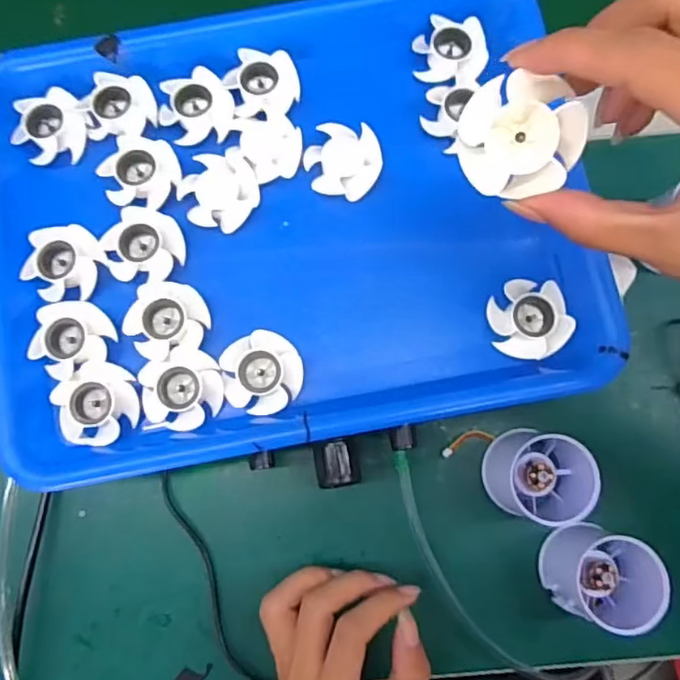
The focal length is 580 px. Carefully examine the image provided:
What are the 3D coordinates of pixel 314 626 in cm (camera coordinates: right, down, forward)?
(-1.4, 15.3, 30.9)

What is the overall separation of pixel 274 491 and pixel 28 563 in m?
0.158

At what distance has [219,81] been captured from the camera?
34.1 centimetres

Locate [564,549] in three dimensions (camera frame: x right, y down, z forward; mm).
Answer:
(142, 133, 370)

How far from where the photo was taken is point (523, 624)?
0.369 meters

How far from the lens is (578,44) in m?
0.184

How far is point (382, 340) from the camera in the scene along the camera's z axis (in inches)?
13.12

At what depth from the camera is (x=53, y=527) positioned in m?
0.374

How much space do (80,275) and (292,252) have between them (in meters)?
0.121

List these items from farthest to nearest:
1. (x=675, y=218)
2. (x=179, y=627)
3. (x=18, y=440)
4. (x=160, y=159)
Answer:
(x=179, y=627) → (x=160, y=159) → (x=18, y=440) → (x=675, y=218)

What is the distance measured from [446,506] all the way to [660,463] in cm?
14.8

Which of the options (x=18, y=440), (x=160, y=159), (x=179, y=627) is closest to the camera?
(x=18, y=440)

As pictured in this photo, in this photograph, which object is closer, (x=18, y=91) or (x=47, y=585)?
(x=18, y=91)

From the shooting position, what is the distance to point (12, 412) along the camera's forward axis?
299 mm

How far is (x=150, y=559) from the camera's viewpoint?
1.208ft

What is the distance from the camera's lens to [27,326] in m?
0.319

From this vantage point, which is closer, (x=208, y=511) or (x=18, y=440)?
(x=18, y=440)

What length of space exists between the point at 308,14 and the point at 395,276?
0.536 ft

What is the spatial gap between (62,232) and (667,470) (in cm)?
41.0

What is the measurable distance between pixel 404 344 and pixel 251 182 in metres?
0.129

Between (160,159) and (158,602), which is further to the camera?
(158,602)

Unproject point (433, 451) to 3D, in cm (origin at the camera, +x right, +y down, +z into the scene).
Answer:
(6.2, 7.4, 38.6)

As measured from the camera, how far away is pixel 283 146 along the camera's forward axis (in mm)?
336
